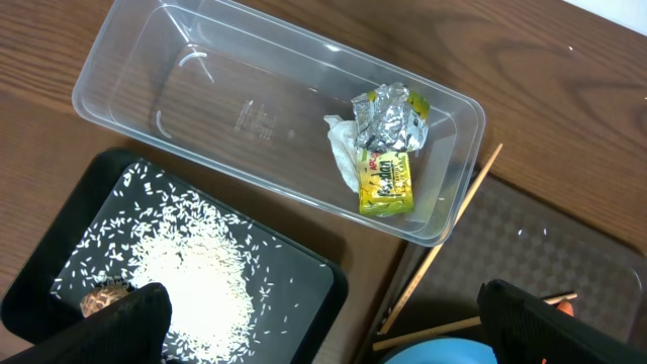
please estimate depth for the black tray at <38, 313>
[centimeters] Round it. Reply in plain English.
=> The black tray at <38, 313> sits about 31 cm away.
L/R offset to the black tray at <38, 313> from the tips (centimeters)? Round it. Reply in plain English.
=> 28 cm left.
